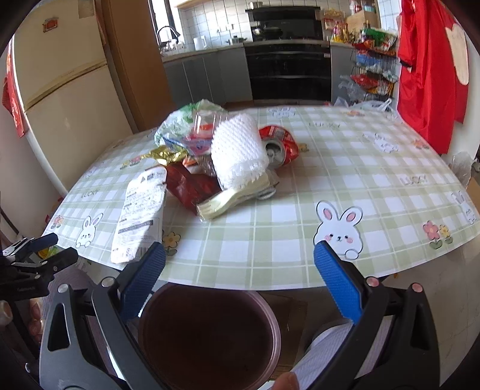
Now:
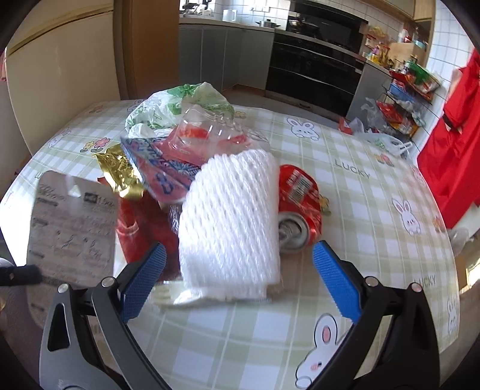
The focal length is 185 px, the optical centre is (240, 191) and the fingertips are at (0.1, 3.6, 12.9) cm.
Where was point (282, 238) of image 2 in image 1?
[269, 155]
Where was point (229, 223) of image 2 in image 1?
[236, 146]
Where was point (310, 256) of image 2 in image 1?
[299, 172]
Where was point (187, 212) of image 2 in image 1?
[214, 151]
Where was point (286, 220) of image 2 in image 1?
[269, 145]
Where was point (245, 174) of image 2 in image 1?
[238, 123]
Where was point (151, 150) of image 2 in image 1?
[183, 139]
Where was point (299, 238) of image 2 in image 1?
[280, 154]
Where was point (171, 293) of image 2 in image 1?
[212, 206]
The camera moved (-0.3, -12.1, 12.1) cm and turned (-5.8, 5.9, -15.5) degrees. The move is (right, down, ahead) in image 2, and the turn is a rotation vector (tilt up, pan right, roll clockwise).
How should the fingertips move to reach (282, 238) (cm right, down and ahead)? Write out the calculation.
Same point in image 1: (269, 155)
Lens distortion: small
Without the rotation = (269, 155) rotated by (5.8, -5.9, 15.5) degrees = (262, 143)
Parallax in y = 143 - 238 = -95 px
Pixels from centre = 143 - 191 = -48 px
Depth = (focal length * move down - pixels from centre * move ahead) / parallax = (185 * (-12.1) - (-48) * 12.1) / (-95) = (-2238.5 - (-580.8)) / (-95) = -1657.7 / (-95) = 17.4 cm
Right of the camera = (x - centre x) * depth / focal length = (282 - 240) * 17.4 / 185 = 4.0 cm
Down from the camera = (y - centre y) * depth / focal length = (238 - 191) * 17.4 / 185 = 4.4 cm
From the fingertips = (right, down, depth) - fingertips = (4.0, 4.4, 17.4) - (0.1, 3.6, 12.9) = (3.9, 0.8, 4.5) cm
Between the fingers? no
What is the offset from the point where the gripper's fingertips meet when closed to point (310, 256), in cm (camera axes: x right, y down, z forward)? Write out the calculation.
Same point in image 1: (299, 172)
Lens distortion: too large to triangulate
Estimated depth ≈ 20.5 cm
Right of the camera ≈ 8.5 cm
Down from the camera ≈ 8.0 cm
From the fingertips = (right, down, depth) - fingertips = (8.5, 8.0, 20.5) - (0.1, 3.6, 12.9) = (8.4, 4.4, 7.6) cm
Between the fingers? no
